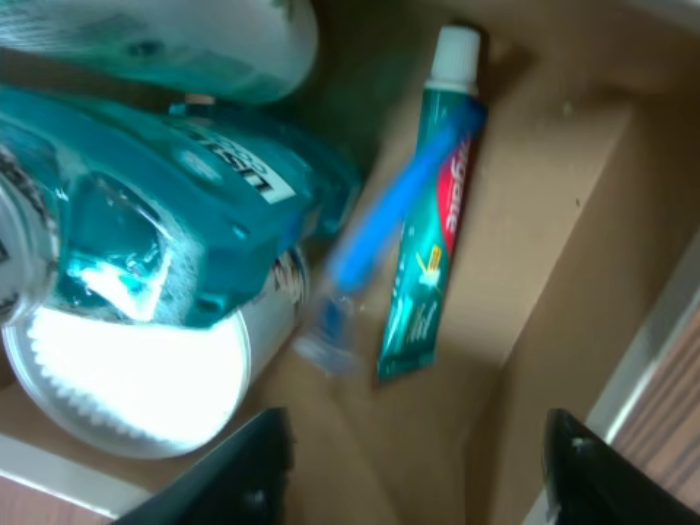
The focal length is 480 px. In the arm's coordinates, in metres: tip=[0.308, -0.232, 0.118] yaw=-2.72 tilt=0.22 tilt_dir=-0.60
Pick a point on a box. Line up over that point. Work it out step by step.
Box: at (627, 254)
Going straight down, the gripper lands at: (446, 276)
Gap right in the picture ≈ 0.058 m
Gap up in the picture ≈ 0.022 m
Picture right, in the arm's axes = (cos(yaw), sin(yaw)) = (cos(-2.72), sin(-2.72)) = (-0.912, -0.409)
Picture up, in the arm's axes = (-sin(yaw), cos(yaw)) = (0.409, -0.912)
Move = gap right × picture right + gap up × picture up = 0.058 × (-0.912, -0.409) + 0.022 × (0.409, -0.912) = (-0.044, -0.044) m
New position = tip + move = (0.308, -0.232) + (-0.044, -0.044) = (0.264, -0.276) m
Distance to move = √((-0.044)² + (-0.044)²) = 0.062 m
Lined up before the move (within 0.02 m)? 0.062 ≥ 0.02, so no
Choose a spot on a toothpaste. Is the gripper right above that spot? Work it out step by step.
Toothpaste: at (433, 219)
Going straight down, the gripper lands at: (446, 276)
Gap right in the picture ≈ -0.006 m
Gap up in the picture ≈ 0.025 m
Picture right, in the arm's axes = (cos(yaw), sin(yaw)) = (cos(-2.72), sin(-2.72)) = (-0.912, -0.409)
Picture up, in the arm's axes = (-sin(yaw), cos(yaw)) = (0.409, -0.912)
Move = gap right × picture right + gap up × picture up = -0.006 × (-0.912, -0.409) + 0.025 × (0.409, -0.912) = (0.016, -0.020) m
New position = tip + move = (0.308, -0.232) + (0.016, -0.020) = (0.324, -0.252) m
Distance to move = √(0.016² + (-0.020)²) = 0.026 m
Lined up (within 0.02 m)? 0.026 ≥ 0.02, so no
